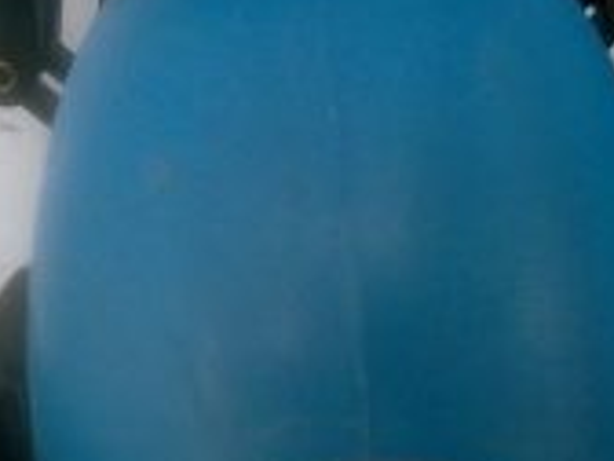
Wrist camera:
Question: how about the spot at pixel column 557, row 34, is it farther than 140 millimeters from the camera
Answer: no

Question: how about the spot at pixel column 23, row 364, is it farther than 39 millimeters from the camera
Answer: yes

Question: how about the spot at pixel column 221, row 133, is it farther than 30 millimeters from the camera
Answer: yes

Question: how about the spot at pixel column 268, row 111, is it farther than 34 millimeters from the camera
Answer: yes

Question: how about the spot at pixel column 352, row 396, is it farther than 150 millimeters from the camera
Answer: no

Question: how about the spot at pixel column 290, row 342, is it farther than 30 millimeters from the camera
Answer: yes

